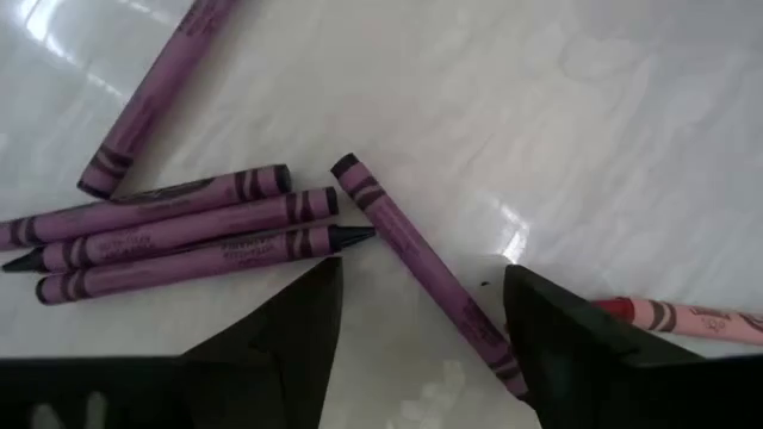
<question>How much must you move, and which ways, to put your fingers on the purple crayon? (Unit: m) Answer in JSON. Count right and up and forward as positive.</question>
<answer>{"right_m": 0.001, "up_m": 0.005, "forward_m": -0.001}</answer>
